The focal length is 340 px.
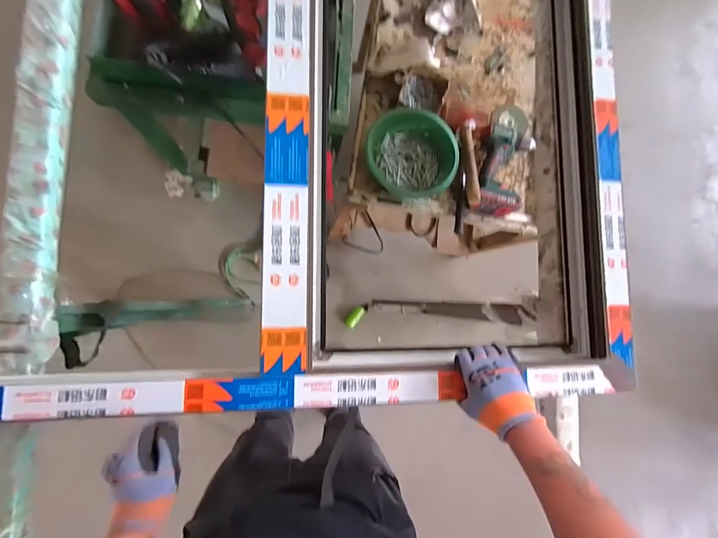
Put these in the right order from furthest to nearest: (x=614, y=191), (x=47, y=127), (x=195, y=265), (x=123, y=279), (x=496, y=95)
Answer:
1. (x=195, y=265)
2. (x=123, y=279)
3. (x=496, y=95)
4. (x=614, y=191)
5. (x=47, y=127)

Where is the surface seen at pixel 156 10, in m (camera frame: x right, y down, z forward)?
(-0.397, -0.508, 0.673)

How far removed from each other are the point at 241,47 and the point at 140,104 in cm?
29.2

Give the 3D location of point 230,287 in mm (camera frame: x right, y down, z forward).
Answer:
(-520, 76, 1393)

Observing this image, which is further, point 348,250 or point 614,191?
point 348,250

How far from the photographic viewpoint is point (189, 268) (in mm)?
1419

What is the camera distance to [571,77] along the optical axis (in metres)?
0.682

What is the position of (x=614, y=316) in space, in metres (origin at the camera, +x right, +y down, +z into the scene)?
(0.448, 0.084, 0.602)

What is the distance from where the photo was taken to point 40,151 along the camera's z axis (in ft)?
1.810

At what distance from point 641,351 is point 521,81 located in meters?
2.175

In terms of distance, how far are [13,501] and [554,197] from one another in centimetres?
103.8

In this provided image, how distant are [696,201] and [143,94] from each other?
2574mm

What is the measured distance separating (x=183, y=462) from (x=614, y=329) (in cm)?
128.4

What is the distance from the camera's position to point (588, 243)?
638 mm

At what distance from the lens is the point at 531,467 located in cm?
43.9

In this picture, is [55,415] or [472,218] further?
[472,218]

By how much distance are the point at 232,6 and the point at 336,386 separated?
0.728m

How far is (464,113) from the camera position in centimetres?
87.2

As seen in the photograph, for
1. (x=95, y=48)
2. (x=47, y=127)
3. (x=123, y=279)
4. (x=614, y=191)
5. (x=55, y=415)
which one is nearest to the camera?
(x=55, y=415)

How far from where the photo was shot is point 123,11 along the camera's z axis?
0.701 m

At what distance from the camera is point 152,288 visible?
1343mm

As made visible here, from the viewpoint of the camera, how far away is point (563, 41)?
2.293 ft

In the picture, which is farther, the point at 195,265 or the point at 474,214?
the point at 195,265
